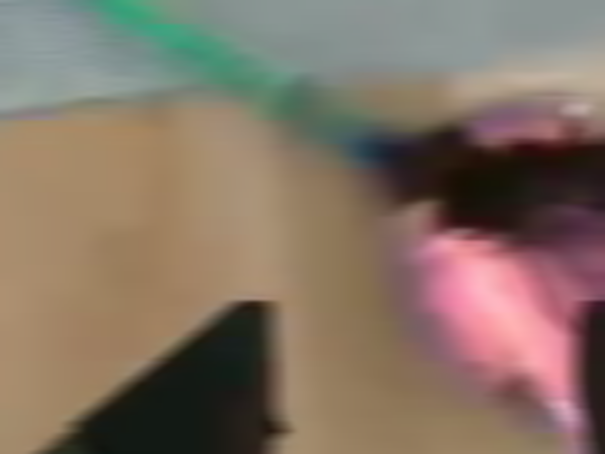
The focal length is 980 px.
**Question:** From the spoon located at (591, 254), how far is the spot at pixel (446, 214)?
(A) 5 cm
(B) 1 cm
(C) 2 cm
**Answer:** C

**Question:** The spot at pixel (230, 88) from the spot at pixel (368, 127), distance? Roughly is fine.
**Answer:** 2 cm.

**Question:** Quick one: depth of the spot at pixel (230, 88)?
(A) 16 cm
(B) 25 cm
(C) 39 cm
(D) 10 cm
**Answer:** A

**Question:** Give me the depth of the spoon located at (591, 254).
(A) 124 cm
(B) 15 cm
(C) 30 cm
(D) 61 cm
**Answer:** B

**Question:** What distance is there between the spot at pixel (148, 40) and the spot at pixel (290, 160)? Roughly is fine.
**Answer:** 3 cm.

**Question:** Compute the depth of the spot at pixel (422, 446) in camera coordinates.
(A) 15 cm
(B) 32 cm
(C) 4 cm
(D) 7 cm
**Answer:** A

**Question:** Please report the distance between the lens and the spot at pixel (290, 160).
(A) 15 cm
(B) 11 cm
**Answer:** A

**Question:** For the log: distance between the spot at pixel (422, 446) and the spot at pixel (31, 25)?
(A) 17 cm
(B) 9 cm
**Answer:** B

